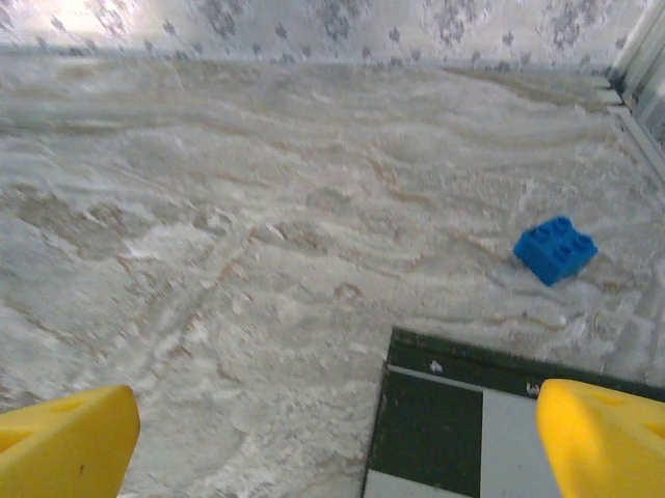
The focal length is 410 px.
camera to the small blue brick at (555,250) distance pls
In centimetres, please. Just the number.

23.7

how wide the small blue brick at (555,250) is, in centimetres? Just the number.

3.8

